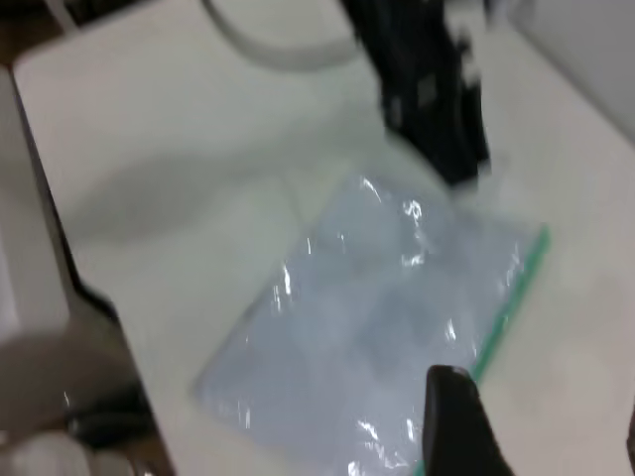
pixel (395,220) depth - 63.0 cm.
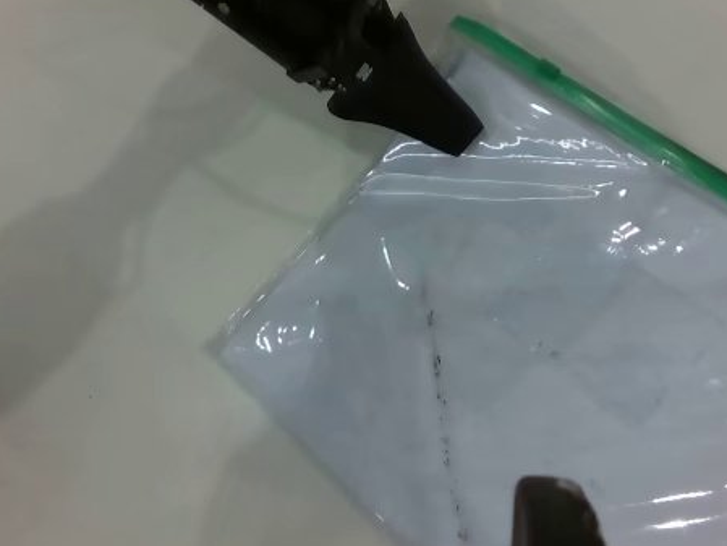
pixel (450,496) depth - 44.1 cm.
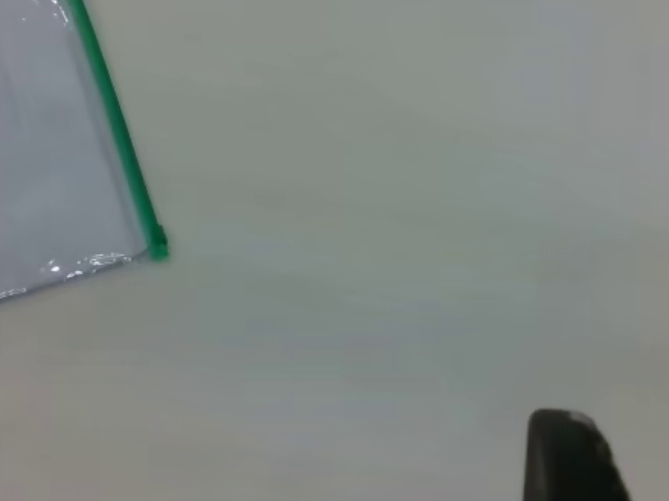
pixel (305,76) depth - 58.4 cm.
